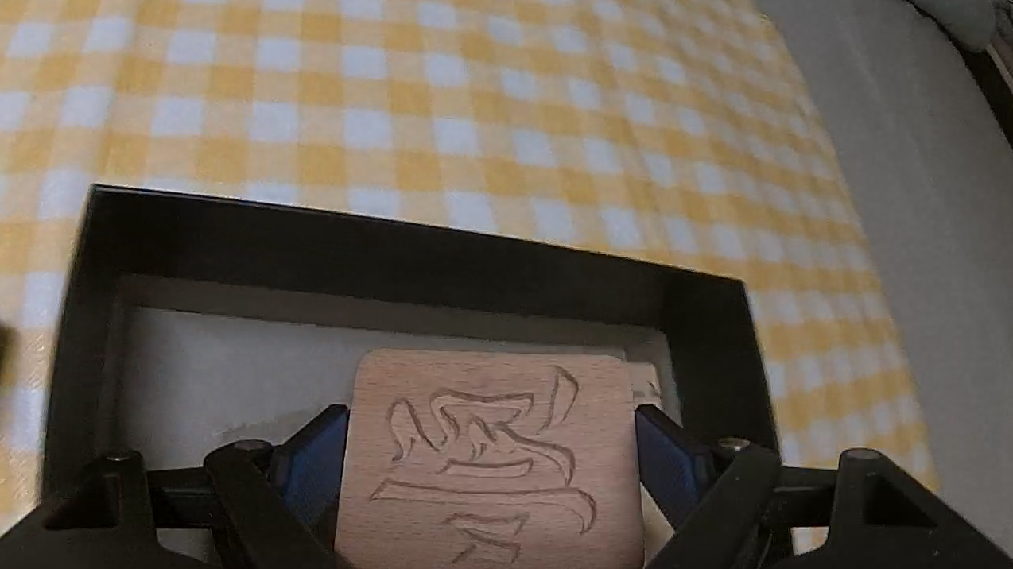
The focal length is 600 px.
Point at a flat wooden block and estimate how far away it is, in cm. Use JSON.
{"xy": [491, 461], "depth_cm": 13.2}
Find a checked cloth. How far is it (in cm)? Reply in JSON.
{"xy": [334, 15], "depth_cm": 25.6}
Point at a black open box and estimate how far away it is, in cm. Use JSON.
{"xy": [413, 245], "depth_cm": 15.5}
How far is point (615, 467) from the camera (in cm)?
13.3
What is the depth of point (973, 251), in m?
0.537
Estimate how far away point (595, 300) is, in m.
0.199
